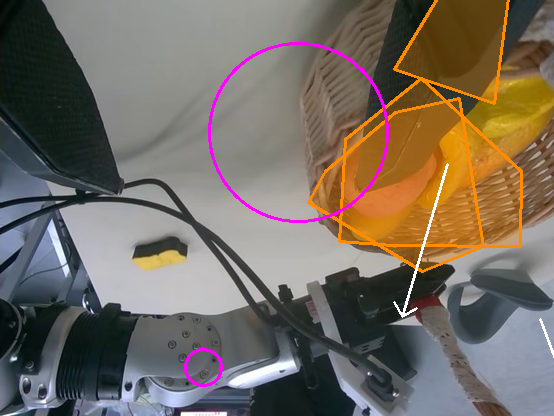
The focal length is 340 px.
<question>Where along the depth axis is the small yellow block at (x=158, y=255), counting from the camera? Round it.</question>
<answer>around 43 cm</answer>
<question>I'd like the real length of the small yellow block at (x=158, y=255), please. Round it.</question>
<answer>around 7 cm</answer>
